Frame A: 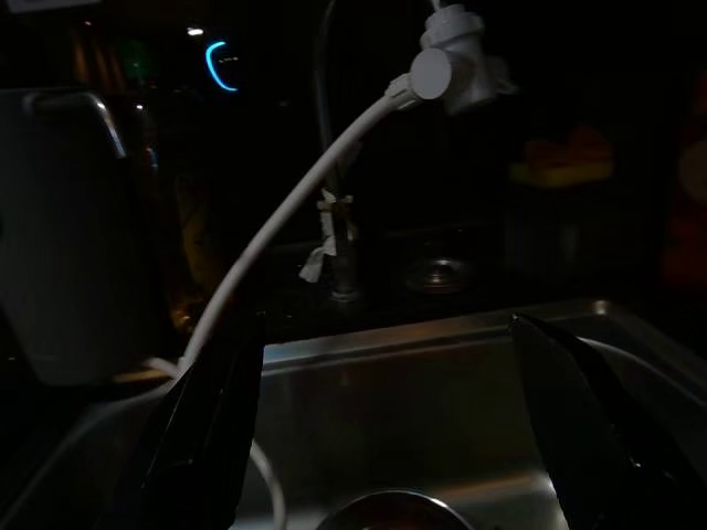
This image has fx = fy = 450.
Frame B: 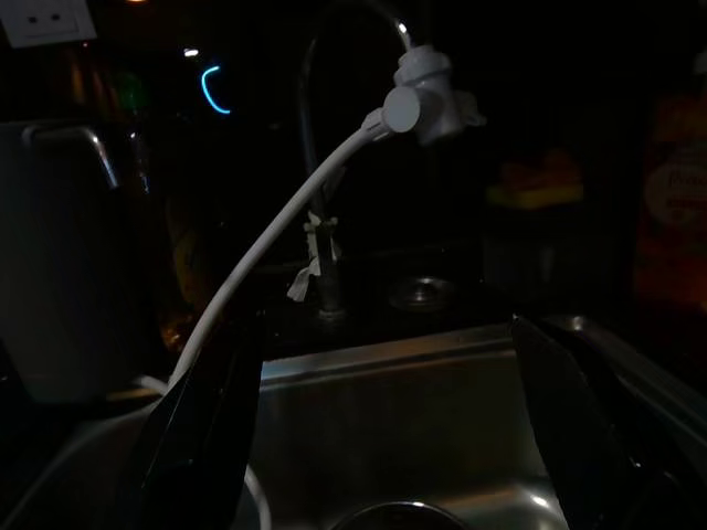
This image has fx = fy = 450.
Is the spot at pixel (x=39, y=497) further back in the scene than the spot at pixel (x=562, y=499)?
Yes.
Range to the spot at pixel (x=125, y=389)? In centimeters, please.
42.2 cm.
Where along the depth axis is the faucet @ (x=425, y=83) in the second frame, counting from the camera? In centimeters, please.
30.4 cm.
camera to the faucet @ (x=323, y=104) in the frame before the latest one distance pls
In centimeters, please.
40.3 cm.
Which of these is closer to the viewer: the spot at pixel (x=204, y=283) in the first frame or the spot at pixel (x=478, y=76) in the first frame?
The spot at pixel (x=478, y=76) in the first frame.
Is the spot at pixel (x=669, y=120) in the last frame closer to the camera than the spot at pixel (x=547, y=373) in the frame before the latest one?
No.
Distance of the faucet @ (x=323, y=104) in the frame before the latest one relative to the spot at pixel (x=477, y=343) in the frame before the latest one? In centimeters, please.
26.6 cm.
